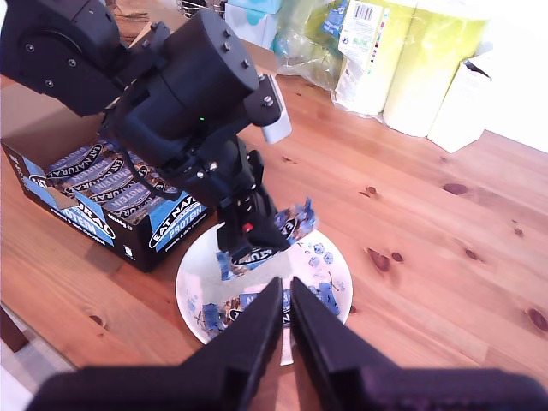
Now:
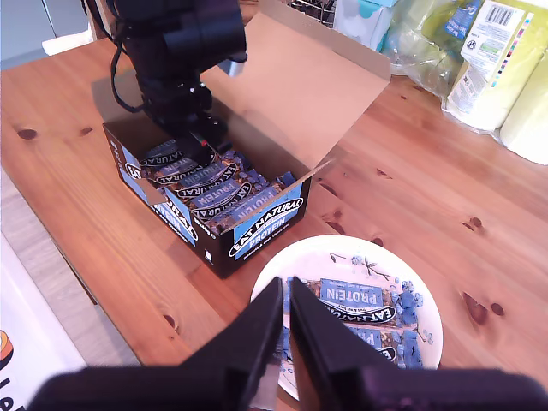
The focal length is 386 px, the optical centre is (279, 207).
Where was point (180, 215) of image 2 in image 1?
[93, 216]
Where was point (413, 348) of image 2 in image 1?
[328, 296]
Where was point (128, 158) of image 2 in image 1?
[31, 169]
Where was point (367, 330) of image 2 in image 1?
hidden
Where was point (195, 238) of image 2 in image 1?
[112, 236]
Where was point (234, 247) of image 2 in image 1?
[153, 237]
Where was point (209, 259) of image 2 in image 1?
[129, 255]
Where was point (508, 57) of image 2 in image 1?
[376, 47]
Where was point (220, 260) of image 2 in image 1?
[141, 255]
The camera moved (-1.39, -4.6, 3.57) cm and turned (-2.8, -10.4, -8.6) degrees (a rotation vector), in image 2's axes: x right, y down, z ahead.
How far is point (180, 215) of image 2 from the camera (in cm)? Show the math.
Match in image 1: (93, 216)
Lens distortion: small
Without the rotation = (93, 216) rotated by (2.8, 10.4, 8.6) degrees = (175, 176)
Shift in y = 176 - 215 = -39 px
Pixels from centre = 176 - 207 = -31 px
Depth = (focal length * move down - pixels from centre * move ahead) / shift = (386 * (-4.6) - (-31) * 3.57) / (-39) = (-1775.6 - (-110.67)) / (-39) = -1664.93 / (-39) = 42.7 cm
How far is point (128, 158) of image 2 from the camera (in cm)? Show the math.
Match in image 1: (31, 169)
Lens distortion: small
Without the rotation = (31, 169) rotated by (2.8, 10.4, 8.6) degrees = (128, 125)
Shift in y = 125 - 158 = -33 px
Pixels from centre = 125 - 207 = -82 px
Depth = (focal length * move down - pixels from centre * move ahead) / shift = (386 * (-4.6) - (-82) * 3.57) / (-33) = (-1775.6 - (-292.74)) / (-33) = -1482.86 / (-33) = 44.9 cm
